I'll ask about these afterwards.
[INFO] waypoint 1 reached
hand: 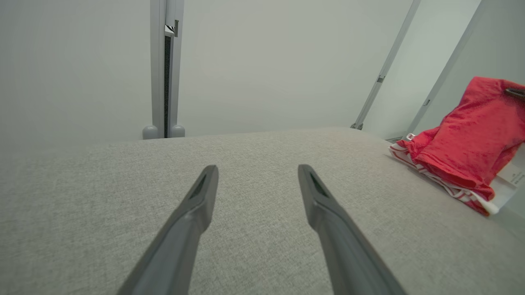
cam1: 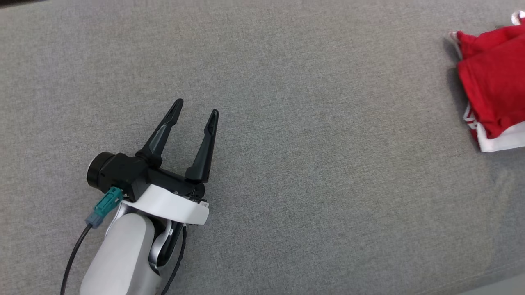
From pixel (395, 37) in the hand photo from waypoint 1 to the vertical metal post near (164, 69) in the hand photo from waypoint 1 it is 103.2 centimetres.
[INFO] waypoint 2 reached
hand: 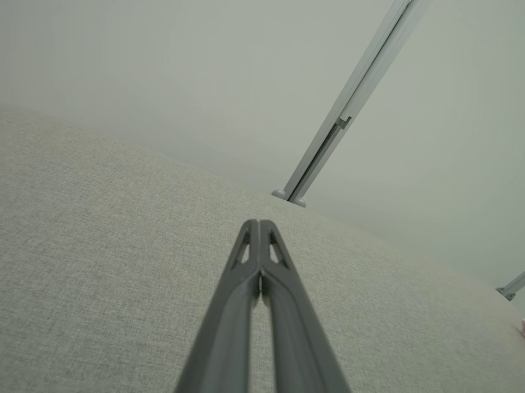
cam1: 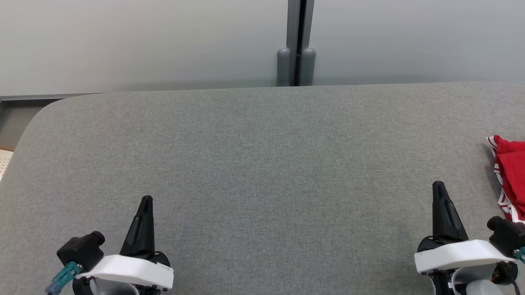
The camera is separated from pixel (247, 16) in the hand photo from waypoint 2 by 57.7 centimetres.
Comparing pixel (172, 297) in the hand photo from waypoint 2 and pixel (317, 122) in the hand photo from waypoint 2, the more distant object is pixel (317, 122) in the hand photo from waypoint 2.
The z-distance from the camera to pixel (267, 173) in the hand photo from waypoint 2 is 76.3 centimetres.
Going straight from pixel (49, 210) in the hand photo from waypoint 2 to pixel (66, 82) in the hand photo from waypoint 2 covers 56.5 centimetres.
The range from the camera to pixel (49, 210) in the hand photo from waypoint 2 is 21.8 centimetres.
